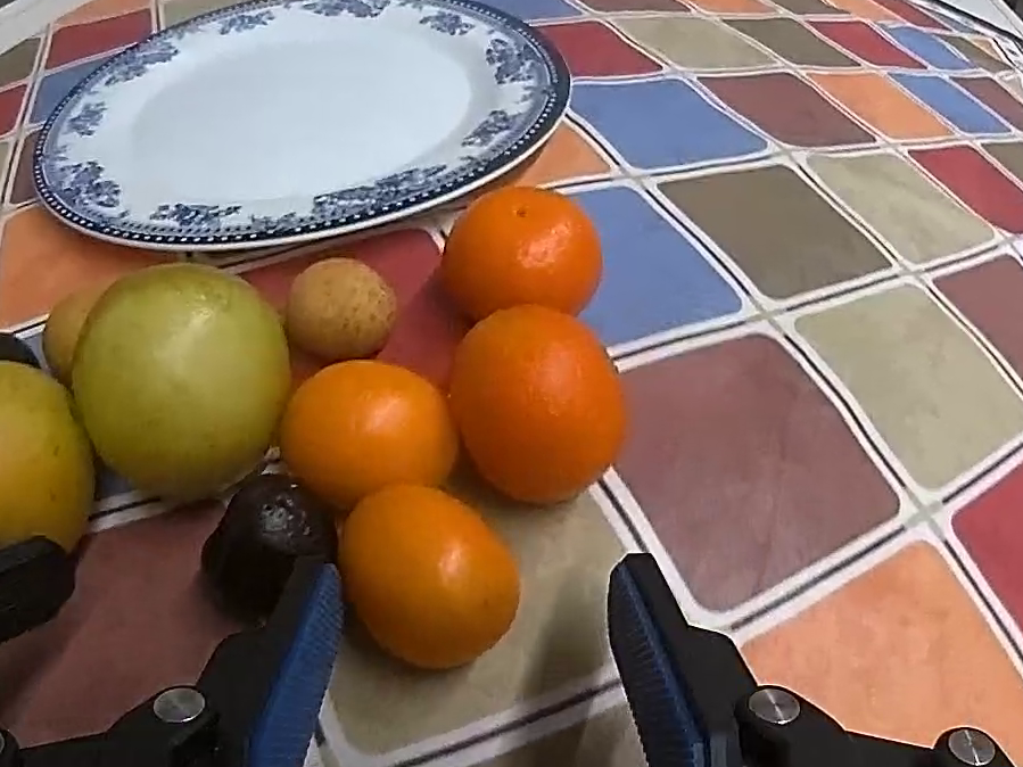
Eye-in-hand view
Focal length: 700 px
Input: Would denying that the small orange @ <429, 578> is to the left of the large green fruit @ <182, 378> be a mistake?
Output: no
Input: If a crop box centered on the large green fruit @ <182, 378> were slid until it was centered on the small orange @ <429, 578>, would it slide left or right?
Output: right
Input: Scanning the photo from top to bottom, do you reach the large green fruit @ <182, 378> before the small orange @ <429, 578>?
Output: yes
